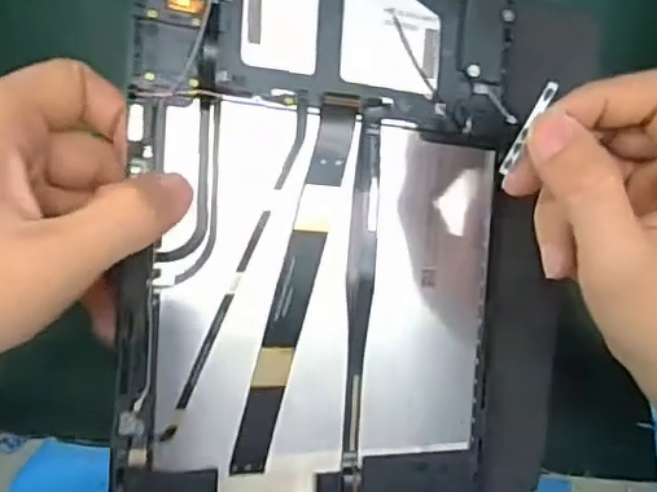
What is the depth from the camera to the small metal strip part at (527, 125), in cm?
25.7
